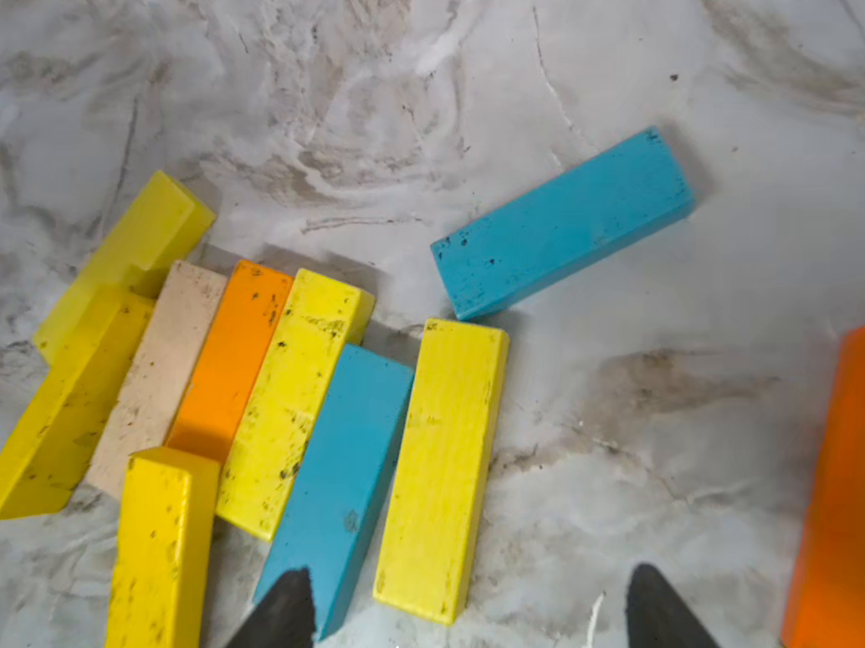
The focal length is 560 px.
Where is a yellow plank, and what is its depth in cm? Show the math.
Pixel: (172, 479)
Opposite edges: (112, 591), (203, 602)
Size in the image = sqrt((203 - 112)**2 + (602 - 591)**2) = 92 px
Actual size ~ 3.2 cm
Distance = focal length * actual size / size in the image = 560 * 3.2 / 92 = 19.5 cm
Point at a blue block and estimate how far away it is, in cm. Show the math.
Pixel: (345, 472)
Opposite edges: (296, 477), (382, 508)
Size in the image = sqrt((382 - 296)**2 + (508 - 477)**2) = 91 px
Actual size ~ 3.3 cm
Distance = focal length * actual size / size in the image = 560 * 3.3 / 91 = 20.3 cm
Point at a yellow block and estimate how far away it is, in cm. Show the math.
Pixel: (434, 507)
Opposite edges: (398, 463), (485, 478)
Size in the image = sqrt((485 - 398)**2 + (478 - 463)**2) = 88 px
Actual size ~ 3.0 cm
Distance = focal length * actual size / size in the image = 560 * 3.0 / 88 = 19.1 cm
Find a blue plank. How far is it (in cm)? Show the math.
Pixel: (618, 196)
Opposite edges: (444, 284), (679, 166)
Size in the image = sqrt((679 - 444)**2 + (284 - 166)**2) = 263 px
Actual size ~ 8.9 cm
Distance = focal length * actual size / size in the image = 560 * 8.9 / 263 = 19.0 cm
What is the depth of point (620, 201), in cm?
19.3
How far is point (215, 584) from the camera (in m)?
0.21
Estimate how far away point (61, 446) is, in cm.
22.3
